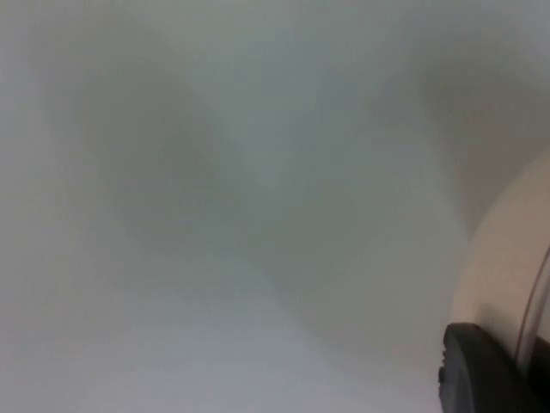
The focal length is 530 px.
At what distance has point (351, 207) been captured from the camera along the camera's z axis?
0.754 feet

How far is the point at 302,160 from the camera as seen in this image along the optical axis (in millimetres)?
229

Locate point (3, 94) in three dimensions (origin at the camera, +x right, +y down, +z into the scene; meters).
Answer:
(-0.119, -0.052, 0.229)

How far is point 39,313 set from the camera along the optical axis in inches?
9.34

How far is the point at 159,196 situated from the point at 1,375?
109 mm

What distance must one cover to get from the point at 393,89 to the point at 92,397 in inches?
7.49

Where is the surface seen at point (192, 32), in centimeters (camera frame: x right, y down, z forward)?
(-3.7, -7.8, 22.5)

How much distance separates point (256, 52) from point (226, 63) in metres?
0.014

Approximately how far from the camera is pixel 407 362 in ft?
0.772

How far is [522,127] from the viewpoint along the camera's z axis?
0.741 ft

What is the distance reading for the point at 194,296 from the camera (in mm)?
235

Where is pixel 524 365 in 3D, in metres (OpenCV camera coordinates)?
(0.047, 0.028, 0.101)

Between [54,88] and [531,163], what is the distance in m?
0.201

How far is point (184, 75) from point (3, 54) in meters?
0.078

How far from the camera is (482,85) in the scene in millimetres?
225

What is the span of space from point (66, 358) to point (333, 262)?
127mm

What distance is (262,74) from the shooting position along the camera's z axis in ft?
0.743

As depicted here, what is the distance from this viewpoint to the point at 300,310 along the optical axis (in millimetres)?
234
